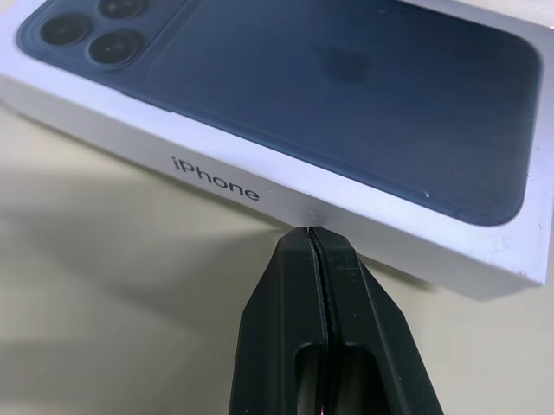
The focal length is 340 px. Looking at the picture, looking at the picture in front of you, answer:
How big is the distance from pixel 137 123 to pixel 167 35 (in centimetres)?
3.3

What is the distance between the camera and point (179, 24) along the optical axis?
4.06 inches

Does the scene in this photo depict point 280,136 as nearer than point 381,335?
No

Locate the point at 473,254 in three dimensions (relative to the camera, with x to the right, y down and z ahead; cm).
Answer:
(4.4, 1.0, 7.6)

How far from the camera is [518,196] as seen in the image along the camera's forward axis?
0.273 ft

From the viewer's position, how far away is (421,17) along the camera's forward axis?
0.357 feet

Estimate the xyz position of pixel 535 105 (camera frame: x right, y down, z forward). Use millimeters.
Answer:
(73, -30, 95)

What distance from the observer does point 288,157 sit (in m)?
0.086

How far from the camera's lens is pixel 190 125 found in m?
0.088

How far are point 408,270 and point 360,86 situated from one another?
0.173 ft

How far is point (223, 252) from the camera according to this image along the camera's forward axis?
0.345 ft

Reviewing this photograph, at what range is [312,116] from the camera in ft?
0.299

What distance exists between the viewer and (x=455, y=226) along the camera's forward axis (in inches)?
3.13

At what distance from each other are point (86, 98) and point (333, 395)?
0.094m

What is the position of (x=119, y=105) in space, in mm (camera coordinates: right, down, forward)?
(-42, -28, 90)

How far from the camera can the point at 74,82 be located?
93 millimetres

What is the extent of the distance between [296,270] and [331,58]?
65 mm

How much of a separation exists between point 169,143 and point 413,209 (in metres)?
0.063

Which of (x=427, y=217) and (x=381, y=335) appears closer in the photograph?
(x=381, y=335)

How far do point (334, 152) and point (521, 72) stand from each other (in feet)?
0.215

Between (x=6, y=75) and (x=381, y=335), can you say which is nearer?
(x=381, y=335)
